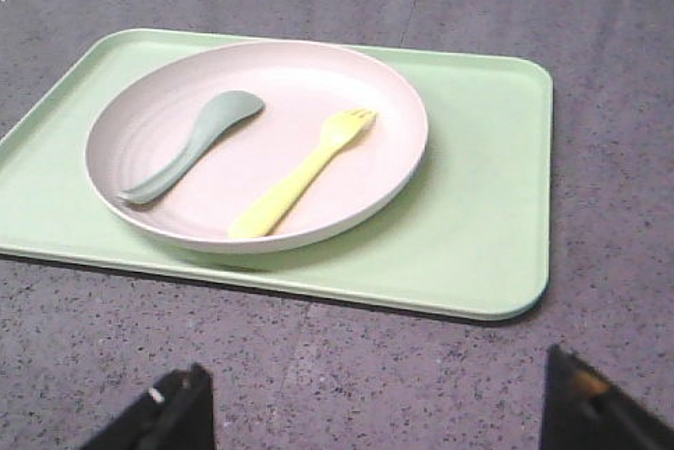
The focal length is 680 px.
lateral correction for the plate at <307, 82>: left
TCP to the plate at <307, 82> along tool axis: 436 mm
